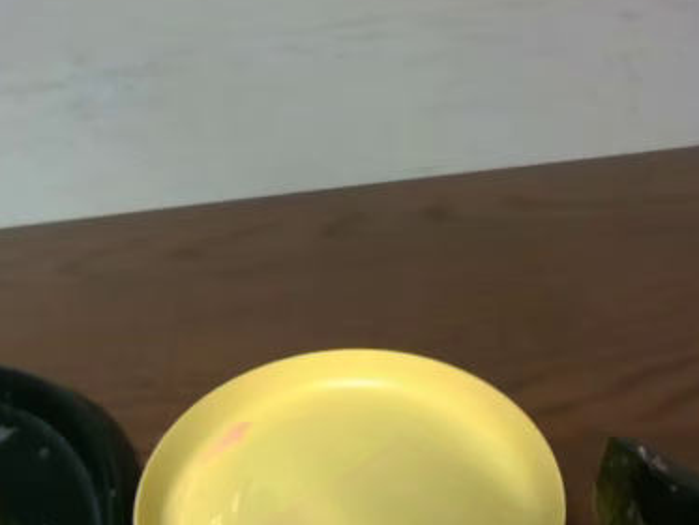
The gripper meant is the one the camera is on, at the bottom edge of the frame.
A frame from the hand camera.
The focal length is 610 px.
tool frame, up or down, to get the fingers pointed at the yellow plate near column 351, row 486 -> down
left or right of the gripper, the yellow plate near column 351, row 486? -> right
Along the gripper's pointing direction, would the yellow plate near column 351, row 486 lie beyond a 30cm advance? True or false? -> false
